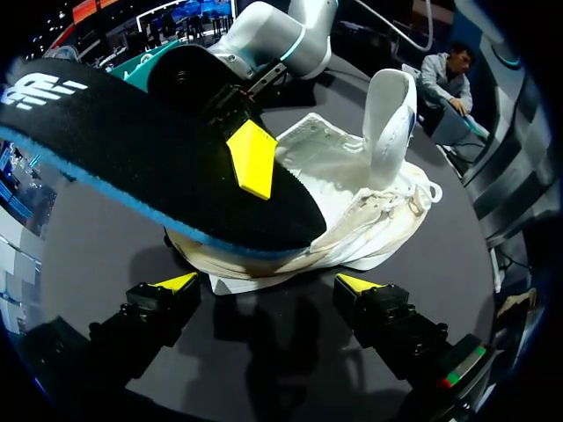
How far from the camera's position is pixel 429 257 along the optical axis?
7.15 inches

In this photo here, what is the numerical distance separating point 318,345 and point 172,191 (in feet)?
0.592

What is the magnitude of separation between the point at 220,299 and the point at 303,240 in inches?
4.58

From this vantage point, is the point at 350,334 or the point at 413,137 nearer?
the point at 350,334

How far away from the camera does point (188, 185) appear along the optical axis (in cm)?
6.3

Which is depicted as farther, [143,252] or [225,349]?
[143,252]

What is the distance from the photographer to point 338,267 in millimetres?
181

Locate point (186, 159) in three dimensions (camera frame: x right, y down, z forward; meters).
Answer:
(-0.036, -0.020, 0.066)

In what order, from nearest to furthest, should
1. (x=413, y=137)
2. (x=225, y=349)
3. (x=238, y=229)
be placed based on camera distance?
(x=238, y=229) → (x=225, y=349) → (x=413, y=137)

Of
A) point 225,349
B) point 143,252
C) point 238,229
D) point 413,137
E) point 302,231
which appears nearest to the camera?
point 238,229

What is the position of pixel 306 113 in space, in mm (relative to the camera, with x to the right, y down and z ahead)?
(57, -179, 308)

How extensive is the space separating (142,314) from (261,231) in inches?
2.55

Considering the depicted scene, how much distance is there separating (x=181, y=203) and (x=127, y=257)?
207 mm

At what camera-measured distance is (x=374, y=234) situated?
138 mm

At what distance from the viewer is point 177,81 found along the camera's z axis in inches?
4.26

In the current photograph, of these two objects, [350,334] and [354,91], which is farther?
[354,91]

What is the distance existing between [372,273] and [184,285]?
7.18 inches

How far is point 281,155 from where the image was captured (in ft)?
0.471

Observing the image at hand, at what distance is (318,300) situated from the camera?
0.166m

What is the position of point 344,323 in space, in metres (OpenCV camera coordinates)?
(0.069, 0.114, 0.153)

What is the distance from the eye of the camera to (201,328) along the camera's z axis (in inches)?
5.83

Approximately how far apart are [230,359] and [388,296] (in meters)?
0.158

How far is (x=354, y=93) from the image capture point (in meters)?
0.372
